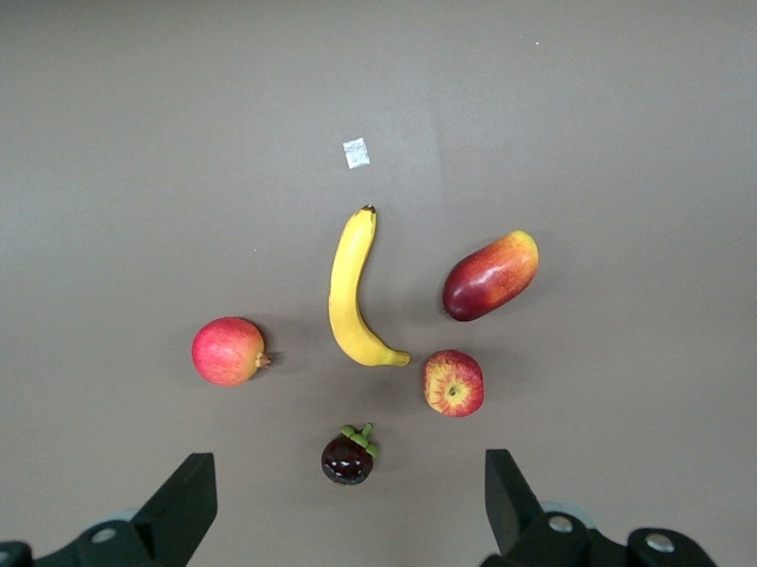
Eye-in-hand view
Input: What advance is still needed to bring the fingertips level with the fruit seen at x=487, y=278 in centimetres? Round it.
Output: 32 cm
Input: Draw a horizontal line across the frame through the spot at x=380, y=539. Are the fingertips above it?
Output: yes
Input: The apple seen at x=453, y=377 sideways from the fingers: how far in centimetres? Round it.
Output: 9 cm right
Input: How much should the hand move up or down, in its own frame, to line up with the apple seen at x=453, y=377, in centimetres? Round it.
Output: 6 cm down
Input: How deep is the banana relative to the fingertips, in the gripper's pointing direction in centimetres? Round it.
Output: 35 cm
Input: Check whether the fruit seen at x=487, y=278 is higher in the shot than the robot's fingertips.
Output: yes
